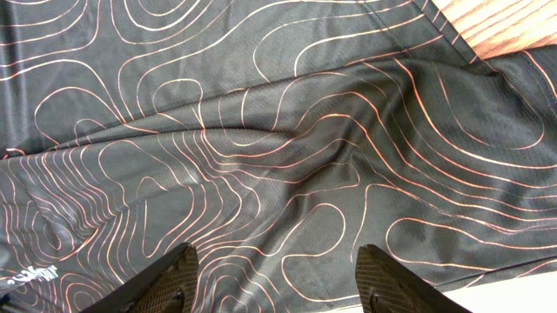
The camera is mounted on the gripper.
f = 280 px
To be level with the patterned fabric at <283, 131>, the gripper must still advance 11.3 cm.
